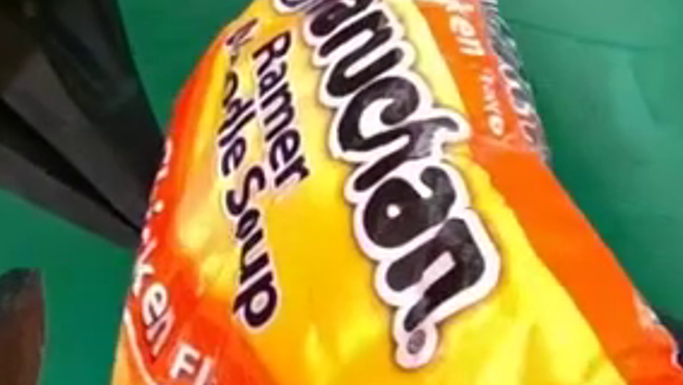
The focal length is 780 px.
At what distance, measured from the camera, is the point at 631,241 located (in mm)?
133

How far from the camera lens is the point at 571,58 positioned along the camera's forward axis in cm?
15.3

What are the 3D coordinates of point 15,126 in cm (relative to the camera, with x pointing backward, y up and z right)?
(-17.0, 1.5, -7.3)

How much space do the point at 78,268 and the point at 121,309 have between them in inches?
0.94

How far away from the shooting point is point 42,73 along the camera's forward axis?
6.67 inches

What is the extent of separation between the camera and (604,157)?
0.142 m

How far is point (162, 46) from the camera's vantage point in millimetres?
226

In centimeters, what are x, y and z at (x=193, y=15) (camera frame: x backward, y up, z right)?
(-22.4, 5.1, -4.2)

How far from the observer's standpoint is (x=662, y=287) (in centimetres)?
12.8

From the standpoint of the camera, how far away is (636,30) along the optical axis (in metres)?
0.149

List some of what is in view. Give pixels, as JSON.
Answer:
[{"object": "packet", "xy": [395, 301]}]

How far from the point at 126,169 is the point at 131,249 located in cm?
2.0

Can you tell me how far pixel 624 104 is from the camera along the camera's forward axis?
0.472ft
